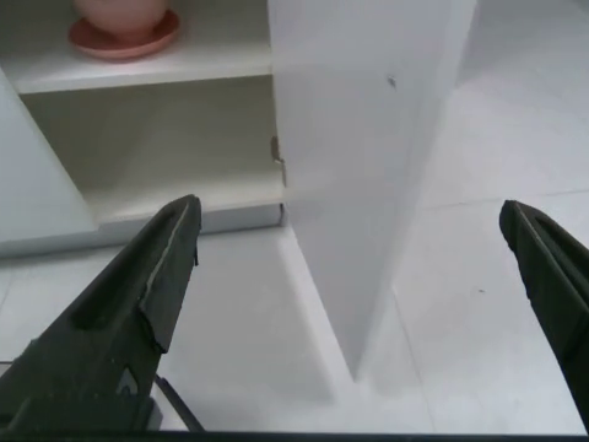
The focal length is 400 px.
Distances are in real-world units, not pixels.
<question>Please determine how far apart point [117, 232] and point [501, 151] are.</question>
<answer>Looks like 93.8 centimetres.</answer>
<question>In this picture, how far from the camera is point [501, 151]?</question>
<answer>Point [501, 151] sits about 99.7 centimetres away.</answer>
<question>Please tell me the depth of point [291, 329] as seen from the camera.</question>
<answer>Its depth is about 73.1 centimetres.</answer>
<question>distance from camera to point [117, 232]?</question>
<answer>Roughly 85.6 centimetres.</answer>
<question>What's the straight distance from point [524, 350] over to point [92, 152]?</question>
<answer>94.1 centimetres</answer>
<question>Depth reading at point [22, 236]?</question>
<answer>The camera is 77.1 centimetres from point [22, 236].</answer>
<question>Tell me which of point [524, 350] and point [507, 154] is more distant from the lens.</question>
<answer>Point [507, 154] is farther.</answer>
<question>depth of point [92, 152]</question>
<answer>88.4 centimetres or so.</answer>
